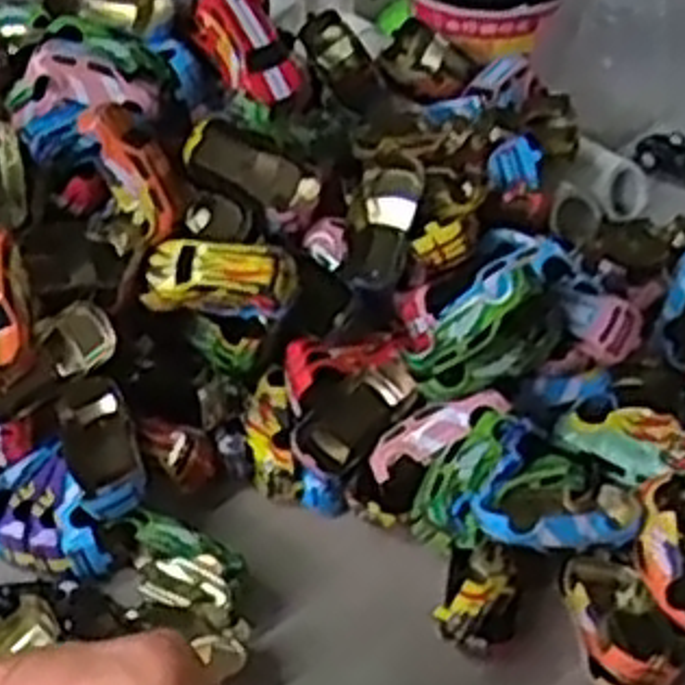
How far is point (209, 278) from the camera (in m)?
0.517
